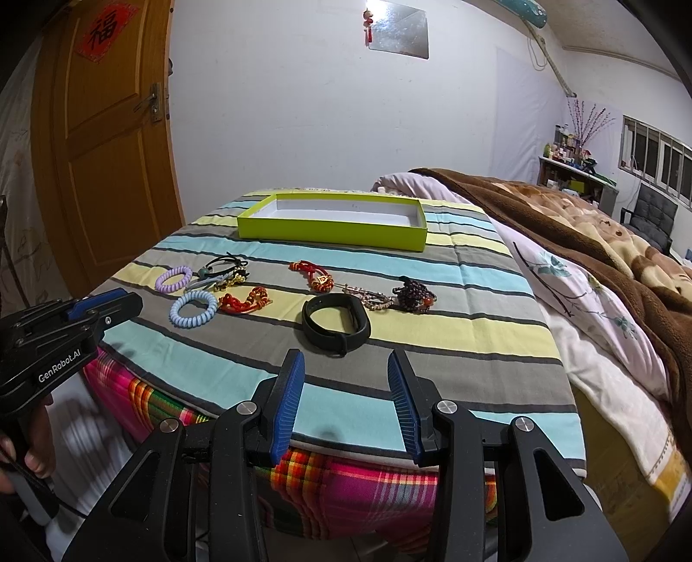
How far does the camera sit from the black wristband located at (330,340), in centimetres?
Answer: about 20.2 cm
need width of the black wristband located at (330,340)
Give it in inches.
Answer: about 2.1 in
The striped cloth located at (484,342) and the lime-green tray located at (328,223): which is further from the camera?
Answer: the lime-green tray
